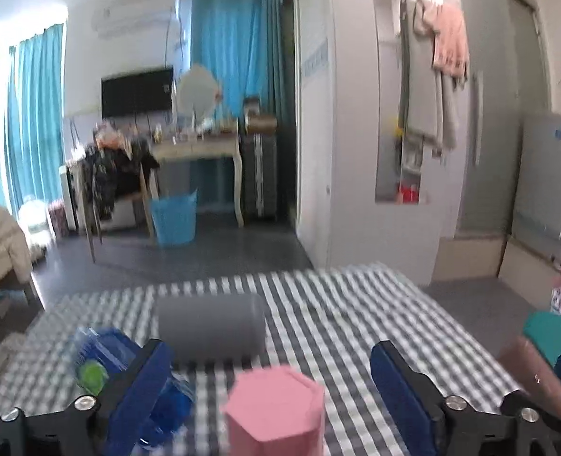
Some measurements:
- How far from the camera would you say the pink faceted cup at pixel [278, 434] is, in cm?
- about 10.8 cm
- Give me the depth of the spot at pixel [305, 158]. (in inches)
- about 69.3 in
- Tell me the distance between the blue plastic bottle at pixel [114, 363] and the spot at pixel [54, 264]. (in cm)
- about 215.6 cm
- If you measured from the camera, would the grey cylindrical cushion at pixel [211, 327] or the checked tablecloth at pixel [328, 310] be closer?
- the grey cylindrical cushion
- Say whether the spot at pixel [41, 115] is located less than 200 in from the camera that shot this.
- yes
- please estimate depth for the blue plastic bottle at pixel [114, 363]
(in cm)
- about 17.7 cm
